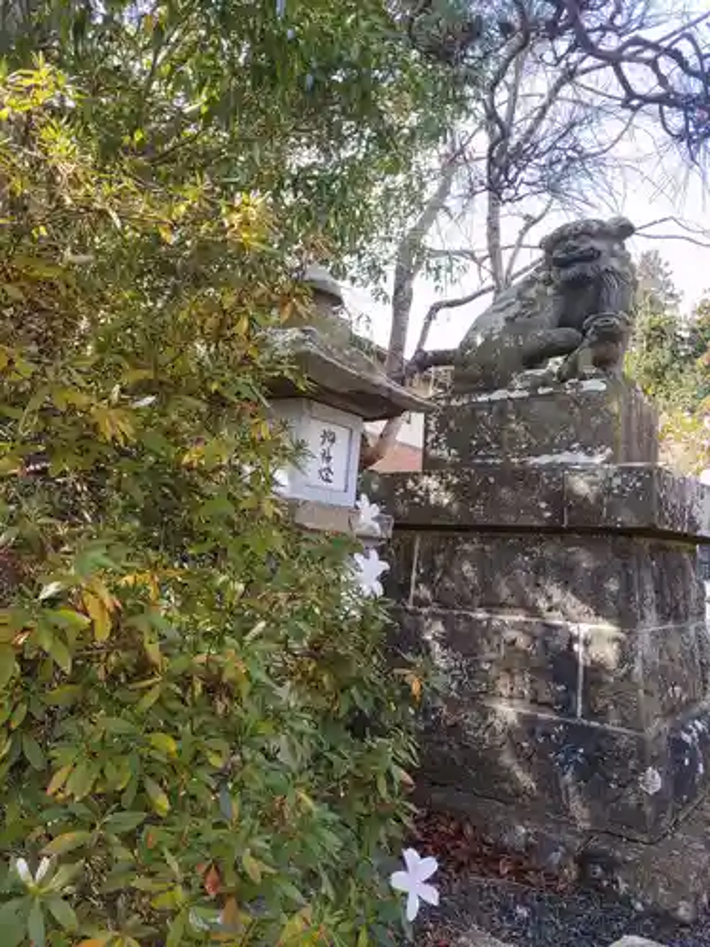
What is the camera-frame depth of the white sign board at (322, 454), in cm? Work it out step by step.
Opposite edges: (312, 400), (312, 501)
Actual span across the line of sight ≈ 31.5 cm
Span in the image = 501 - 400 = 101 px
Focal length ≈ 710 px
Distance from the camera = focal length * actual span / span in the image = 710 * 31.5 / 101 = 221.4 cm
